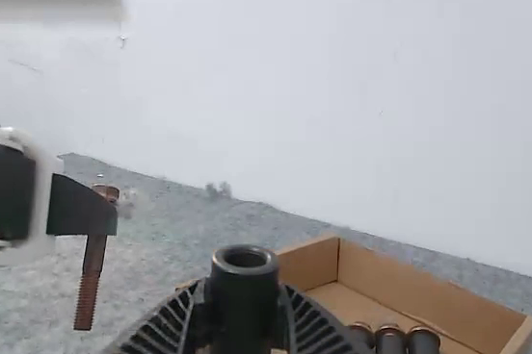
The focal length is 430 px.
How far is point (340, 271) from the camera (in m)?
0.34
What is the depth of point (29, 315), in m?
0.29
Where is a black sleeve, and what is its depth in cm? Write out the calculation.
Location: (242, 309)
Edges: (209, 314), (278, 314)
Span in the image = 278 − 209 = 69 px
True span ≈ 1.8 cm
Depth = focal length × true span ÷ span in the image = 430 × 1.8 ÷ 69 = 11.2 cm
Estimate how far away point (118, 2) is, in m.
0.57
